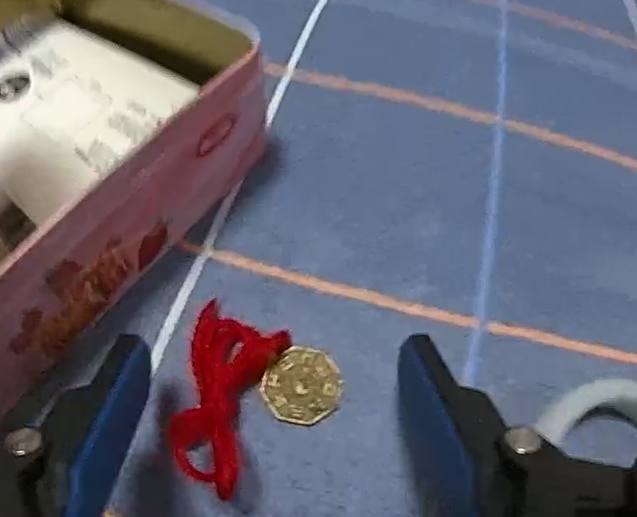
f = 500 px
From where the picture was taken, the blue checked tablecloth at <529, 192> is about 17.9 cm away.
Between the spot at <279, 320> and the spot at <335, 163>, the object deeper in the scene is the spot at <335, 163>.
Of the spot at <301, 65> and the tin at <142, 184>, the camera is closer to the tin at <142, 184>.
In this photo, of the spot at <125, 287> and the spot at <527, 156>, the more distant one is the spot at <527, 156>.
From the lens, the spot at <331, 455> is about 13.4 cm away.
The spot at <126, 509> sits 12.1 cm from the camera.
